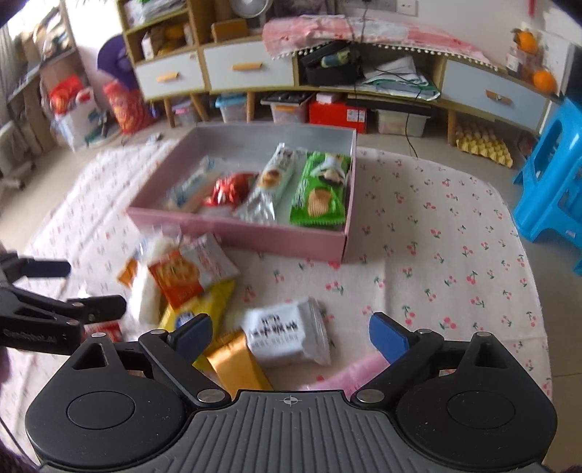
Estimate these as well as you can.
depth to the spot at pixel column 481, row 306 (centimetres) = 22
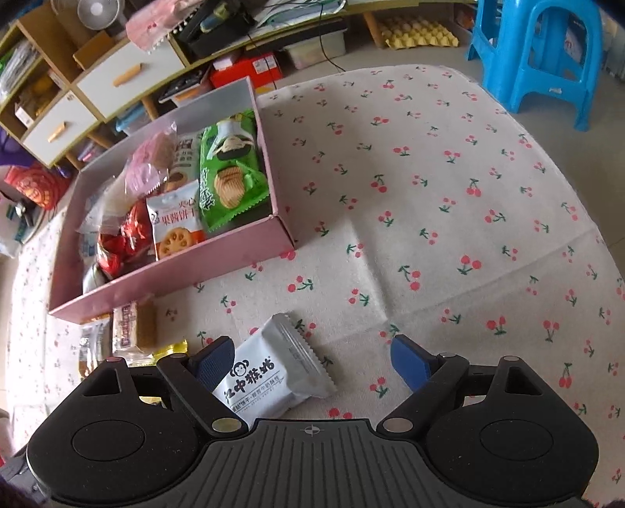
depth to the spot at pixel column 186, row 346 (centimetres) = 19
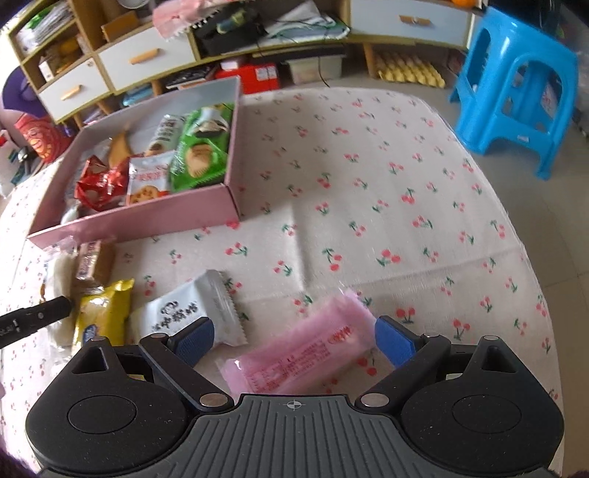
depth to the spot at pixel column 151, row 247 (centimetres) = 22
